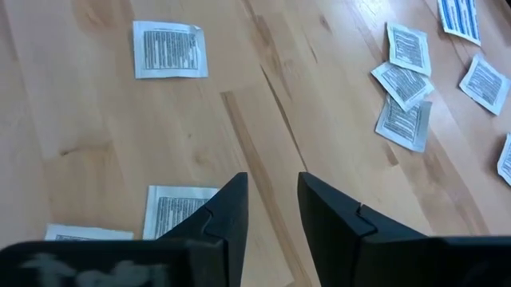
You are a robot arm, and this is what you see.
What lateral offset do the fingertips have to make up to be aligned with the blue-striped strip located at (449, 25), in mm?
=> Right: 212mm
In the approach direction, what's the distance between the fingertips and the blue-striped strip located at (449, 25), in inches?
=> 8.9in
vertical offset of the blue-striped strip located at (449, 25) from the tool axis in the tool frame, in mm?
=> Up: 78mm
